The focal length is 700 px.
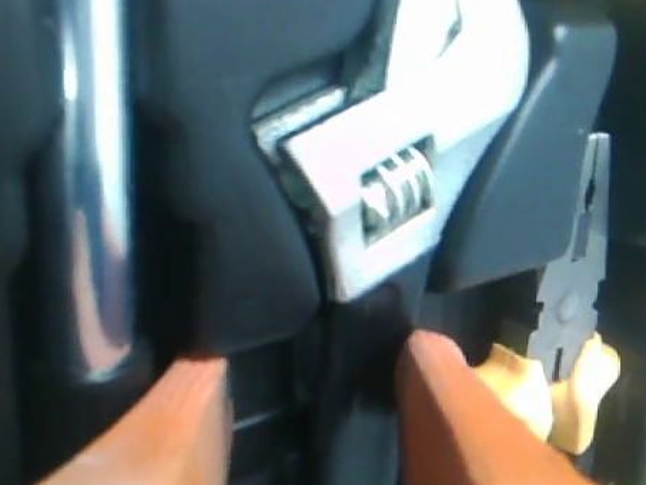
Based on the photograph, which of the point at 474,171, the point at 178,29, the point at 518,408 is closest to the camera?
the point at 178,29

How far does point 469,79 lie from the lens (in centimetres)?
9.9

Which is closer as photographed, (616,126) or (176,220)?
(176,220)

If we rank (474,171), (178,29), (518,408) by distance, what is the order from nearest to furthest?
1. (178,29)
2. (474,171)
3. (518,408)

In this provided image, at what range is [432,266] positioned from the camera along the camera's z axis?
0.113m

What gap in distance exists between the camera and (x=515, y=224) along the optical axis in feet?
0.393

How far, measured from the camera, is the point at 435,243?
108mm

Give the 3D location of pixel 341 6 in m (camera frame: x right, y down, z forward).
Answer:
(0.002, -0.029, 0.085)

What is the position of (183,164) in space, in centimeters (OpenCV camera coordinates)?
(-1.6, -0.9, 8.1)

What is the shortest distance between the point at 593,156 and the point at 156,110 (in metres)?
0.097

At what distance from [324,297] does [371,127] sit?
26 mm

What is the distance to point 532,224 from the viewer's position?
12.4 centimetres

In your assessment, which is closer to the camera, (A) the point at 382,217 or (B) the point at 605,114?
(A) the point at 382,217

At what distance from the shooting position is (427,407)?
10.0 centimetres

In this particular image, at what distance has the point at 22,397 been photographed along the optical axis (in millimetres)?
86

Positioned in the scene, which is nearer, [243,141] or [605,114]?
[243,141]

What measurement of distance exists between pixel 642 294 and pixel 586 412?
3.0 cm

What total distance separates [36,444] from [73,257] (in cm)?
2.6

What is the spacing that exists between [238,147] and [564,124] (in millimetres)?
63

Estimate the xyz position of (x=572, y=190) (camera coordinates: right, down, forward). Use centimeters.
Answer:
(4.6, -1.0, 12.9)

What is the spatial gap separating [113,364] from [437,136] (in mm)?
53

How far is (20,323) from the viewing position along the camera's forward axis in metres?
0.083

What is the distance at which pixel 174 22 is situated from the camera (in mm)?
74
